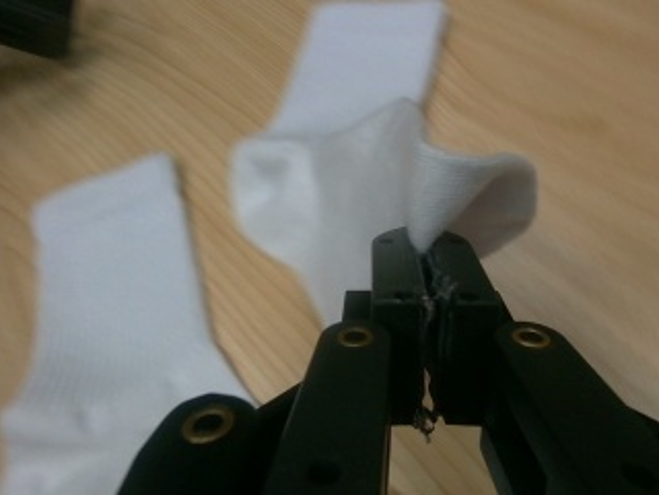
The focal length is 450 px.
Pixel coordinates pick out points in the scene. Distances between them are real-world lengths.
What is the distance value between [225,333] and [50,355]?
0.077 metres

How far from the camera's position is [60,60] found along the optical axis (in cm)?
28.8

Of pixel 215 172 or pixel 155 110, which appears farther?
pixel 155 110

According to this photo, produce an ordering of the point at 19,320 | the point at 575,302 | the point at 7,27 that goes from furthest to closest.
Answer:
the point at 7,27 > the point at 19,320 > the point at 575,302

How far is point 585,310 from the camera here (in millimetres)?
151

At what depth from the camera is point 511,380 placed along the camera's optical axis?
6.3 cm

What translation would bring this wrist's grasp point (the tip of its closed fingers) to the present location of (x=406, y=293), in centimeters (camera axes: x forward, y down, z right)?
(-3.1, 0.2, -0.6)

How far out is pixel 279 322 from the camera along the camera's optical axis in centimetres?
17.9

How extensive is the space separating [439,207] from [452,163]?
0.010m

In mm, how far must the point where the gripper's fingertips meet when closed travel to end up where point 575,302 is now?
82

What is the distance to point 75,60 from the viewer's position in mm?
285

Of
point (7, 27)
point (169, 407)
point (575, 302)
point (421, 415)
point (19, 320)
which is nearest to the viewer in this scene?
point (421, 415)

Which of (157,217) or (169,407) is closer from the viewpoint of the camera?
(169,407)

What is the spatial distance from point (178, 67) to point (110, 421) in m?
0.187

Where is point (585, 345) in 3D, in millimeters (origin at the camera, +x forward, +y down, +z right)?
(146, 34, 88)

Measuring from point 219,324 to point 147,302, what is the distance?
0.116ft

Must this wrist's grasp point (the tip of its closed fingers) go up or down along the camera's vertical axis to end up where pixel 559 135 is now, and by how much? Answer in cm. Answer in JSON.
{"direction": "up", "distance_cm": 5.5}

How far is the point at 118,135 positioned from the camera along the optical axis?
247mm

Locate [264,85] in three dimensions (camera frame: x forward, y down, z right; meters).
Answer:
(0.238, -0.085, -0.033)

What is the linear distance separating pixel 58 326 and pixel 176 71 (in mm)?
148

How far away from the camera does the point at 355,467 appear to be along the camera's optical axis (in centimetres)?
4.9

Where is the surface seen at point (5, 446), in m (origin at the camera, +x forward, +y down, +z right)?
(0.185, 0.077, -0.124)

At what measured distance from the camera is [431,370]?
0.080 meters

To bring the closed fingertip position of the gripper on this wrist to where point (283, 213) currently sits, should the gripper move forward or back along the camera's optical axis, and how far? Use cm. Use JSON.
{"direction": "forward", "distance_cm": 8.4}

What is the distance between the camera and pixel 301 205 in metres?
0.191

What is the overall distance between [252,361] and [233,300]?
0.028 meters

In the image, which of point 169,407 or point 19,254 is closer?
point 169,407
